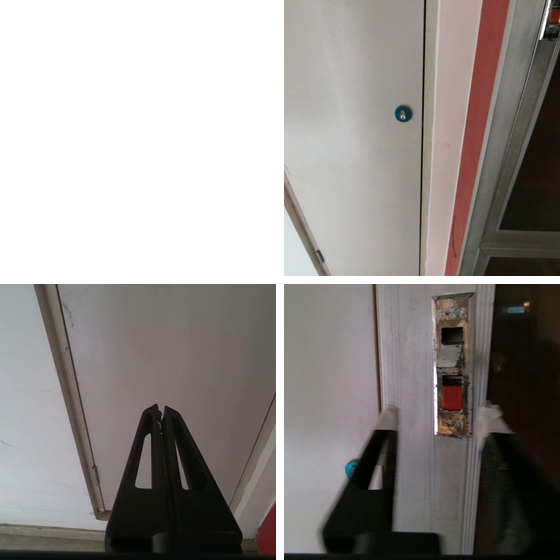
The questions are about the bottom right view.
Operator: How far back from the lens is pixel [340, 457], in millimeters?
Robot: Depth: 491 mm.
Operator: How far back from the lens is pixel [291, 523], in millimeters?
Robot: Depth: 598 mm.
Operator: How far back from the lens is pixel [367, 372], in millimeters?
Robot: Depth: 418 mm.
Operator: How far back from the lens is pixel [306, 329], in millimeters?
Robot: Depth: 432 mm.
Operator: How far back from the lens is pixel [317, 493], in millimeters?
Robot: Depth: 541 mm.
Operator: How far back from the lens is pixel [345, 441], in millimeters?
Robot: Depth: 475 mm.
